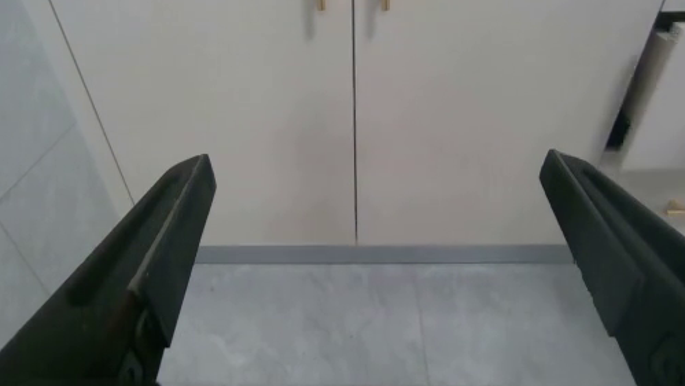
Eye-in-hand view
Seen from the camera, of the spot at (419, 250) and the spot at (118, 113) the further one is the spot at (419, 250).
The depth of the spot at (254, 162) is 749 mm.
In this image, the depth of the spot at (224, 184) is roughly 784 mm.
The camera sees the spot at (446, 220) at a depth of 827 mm.
The distance from the spot at (419, 250) to the spot at (224, 184) is 423 mm.
